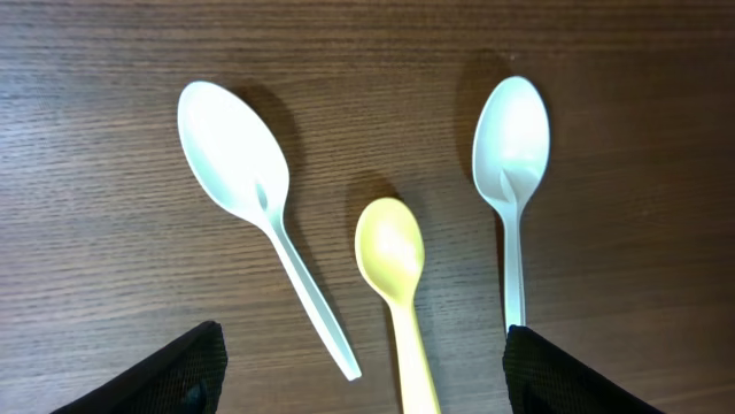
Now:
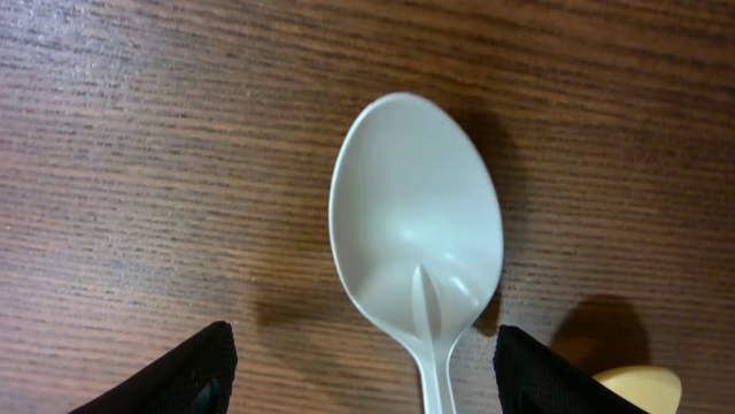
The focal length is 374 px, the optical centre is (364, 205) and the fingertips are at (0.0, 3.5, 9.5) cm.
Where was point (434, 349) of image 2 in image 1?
[267, 214]
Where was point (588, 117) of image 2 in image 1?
[310, 76]
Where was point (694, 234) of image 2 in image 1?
[391, 125]
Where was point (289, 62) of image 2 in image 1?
[148, 81]
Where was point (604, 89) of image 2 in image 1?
[312, 60]
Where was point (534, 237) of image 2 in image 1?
[309, 146]
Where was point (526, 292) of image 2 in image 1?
[319, 179]
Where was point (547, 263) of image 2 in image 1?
[322, 160]
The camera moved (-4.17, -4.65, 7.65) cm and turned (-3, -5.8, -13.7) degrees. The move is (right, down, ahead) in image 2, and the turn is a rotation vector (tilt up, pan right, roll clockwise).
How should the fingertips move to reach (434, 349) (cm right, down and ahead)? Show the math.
Match in image 1: (267, 214)
Lens distortion: small
Without the rotation = (267, 214) rotated by (3, 5.8, 13.7) degrees = (309, 176)
Shift in y = 176 − 349 = -173 px
Pixels from centre = 176 − 205 = -29 px
Depth = (focal length × move down − pixels from centre × move ahead) ÷ shift = (374 × (-4.65) − (-29) × 7.65) ÷ (-173) = (-1739.1 − (-221.85)) ÷ (-173) = -1517.25 ÷ (-173) = 8.8 cm
Right of the camera = (x − centre x) × depth ÷ focal length = (434 − 364) × 8.8 ÷ 374 = 1.6 cm
Down from the camera = (y − centre y) × depth ÷ focal length = (349 − 205) × 8.8 ÷ 374 = 3.4 cm
From the fingertips = (right, down, depth) − fingertips = (1.6, 3.4, 8.8) − (0.0, 3.5, 9.5) = (1.6, -0.1, -0.7) cm
Would closing now pinch that exact spot? yes
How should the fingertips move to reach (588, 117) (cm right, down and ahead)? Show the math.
Match in image 1: (310, 76)
Lens distortion: small
Without the rotation = (310, 76) rotated by (3, 5.8, 13.7) degrees = (382, 50)
Shift in x = 382 − 588 = -206 px
Pixels from centre = 382 − 364 = 18 px
Depth = (focal length × move right − pixels from centre × move ahead) ÷ shift = (374 × (-4.17) − 18 × 7.65) ÷ (-206) = (-1559.58 − 137.7) ÷ (-206) = -1697.28 ÷ (-206) = 8.2 cm
Right of the camera = (x − centre x) × depth ÷ focal length = (588 − 364) × 8.2 ÷ 374 = 4.9 cm
Down from the camera = (y − centre y) × depth ÷ focal length = (117 − 205) × 8.2 ÷ 374 = -1.9 cm
From the fingertips = (right, down, depth) − fingertips = (4.9, -1.9, 8.2) − (0.0, 3.5, 9.5) = (4.9, -5.4, -1.3) cm
Would closing now pinch that exact spot? no
